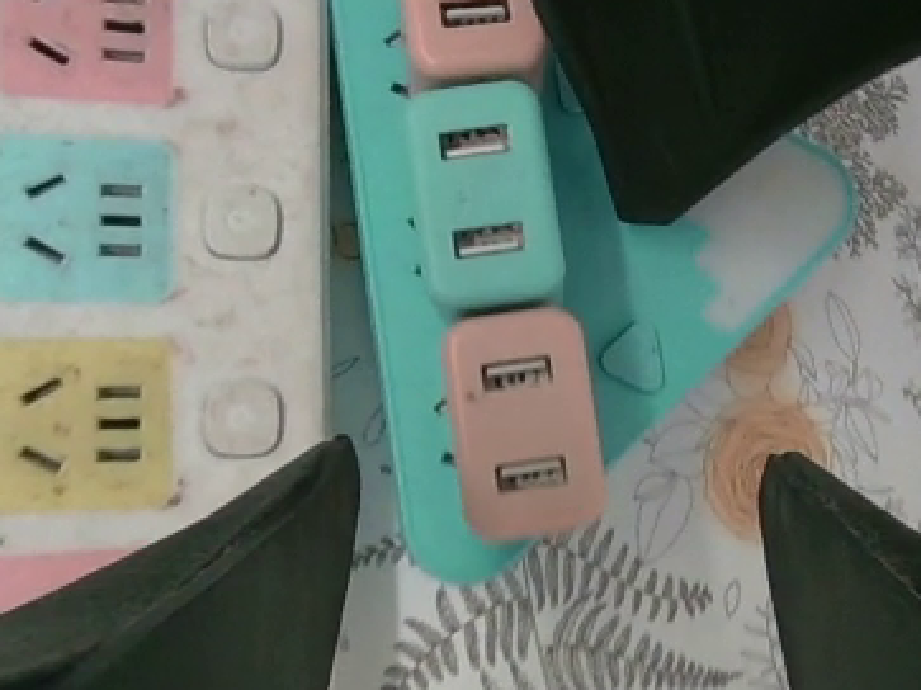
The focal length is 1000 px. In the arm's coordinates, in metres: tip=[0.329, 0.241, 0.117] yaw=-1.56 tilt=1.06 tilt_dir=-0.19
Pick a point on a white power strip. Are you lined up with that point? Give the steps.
White power strip: pixel (135, 224)
Spot straight below the gripper: (505, 476)
Gap right in the picture: about -0.067 m
Gap up in the picture: about 0.052 m
Picture right, in the arm's axes = (cos(yaw), sin(yaw)) = (cos(-1.56), sin(-1.56)) = (0.011, -1.000)
Picture up, in the arm's axes = (-sin(yaw), cos(yaw)) = (1.000, 0.011)
Move = gap right * picture right + gap up * picture up = -0.067 * (0.011, -1.000) + 0.052 * (1.000, 0.011) = (0.051, 0.068) m
Goal = tip + move = (0.329, 0.241) + (0.051, 0.068) = (0.380, 0.309) m
Length of the move = sqrt(0.051^2 + 0.068^2) = 0.085 m
Lined up (within 0.02 m)? 0.085 >= 0.02, so no
